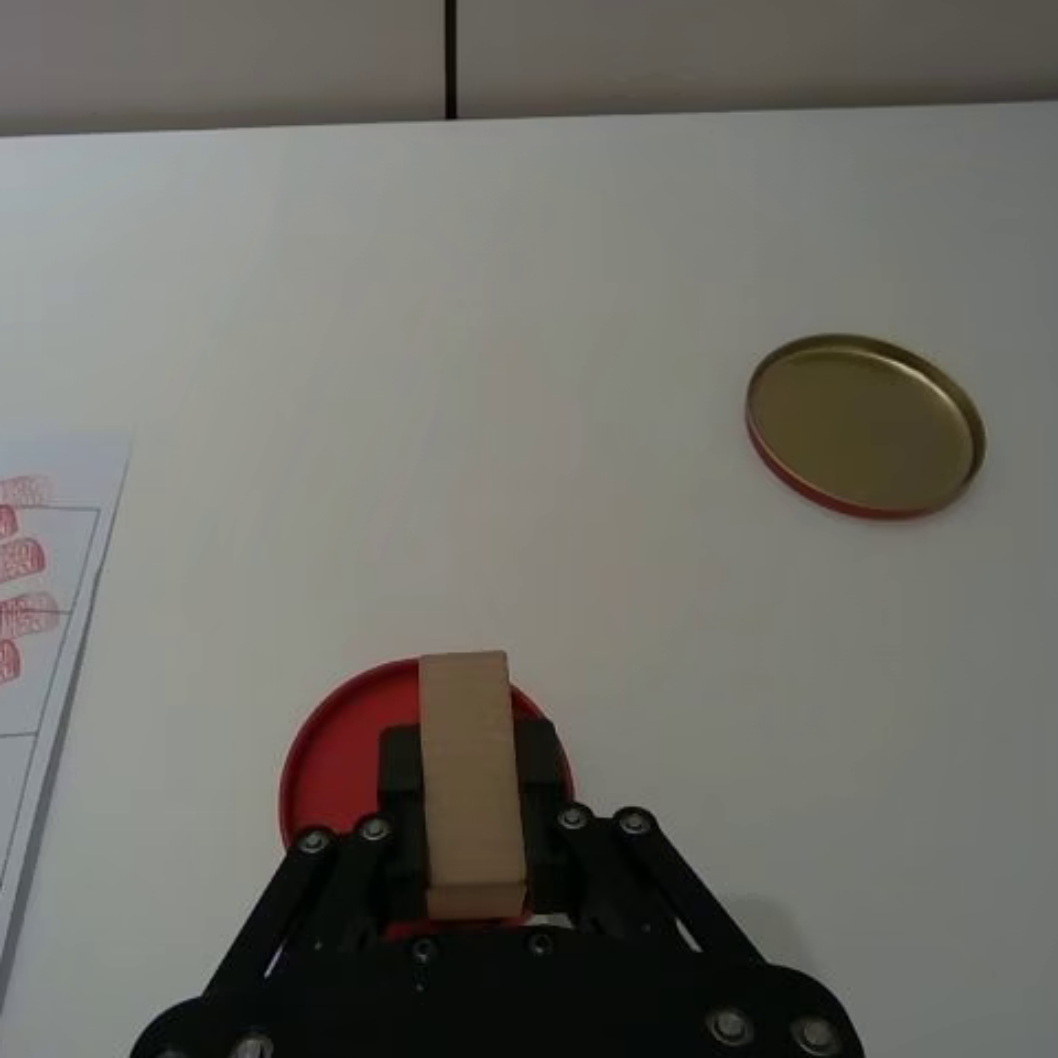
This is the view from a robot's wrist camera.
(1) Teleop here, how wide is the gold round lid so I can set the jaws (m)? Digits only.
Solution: 0.082
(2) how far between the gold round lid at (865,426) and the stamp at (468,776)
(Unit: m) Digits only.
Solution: 0.217
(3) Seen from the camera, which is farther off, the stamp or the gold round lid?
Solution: gold round lid
